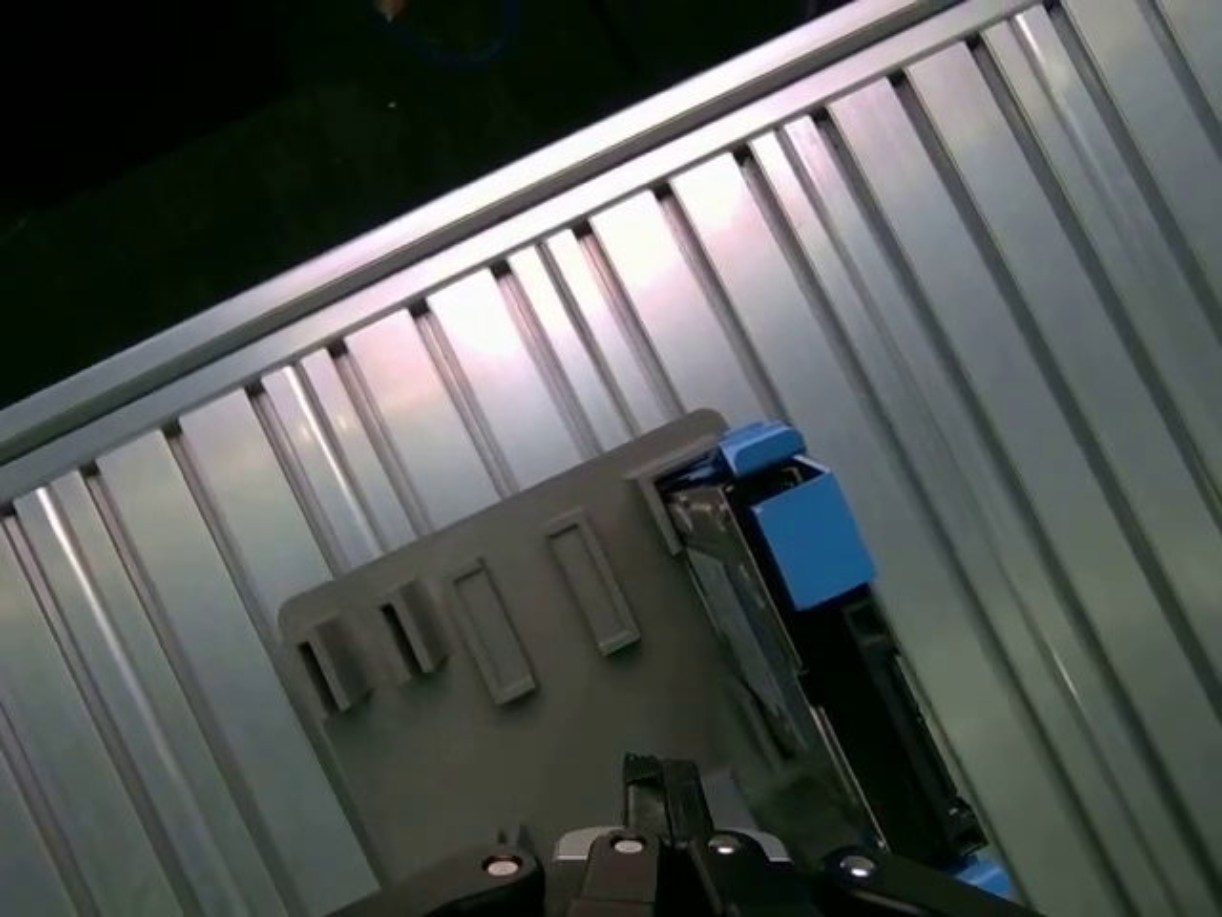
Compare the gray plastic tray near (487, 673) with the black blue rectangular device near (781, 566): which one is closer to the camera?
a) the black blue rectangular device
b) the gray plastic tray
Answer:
a) the black blue rectangular device
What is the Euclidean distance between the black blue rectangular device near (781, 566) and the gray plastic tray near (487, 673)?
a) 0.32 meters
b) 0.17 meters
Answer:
b) 0.17 meters
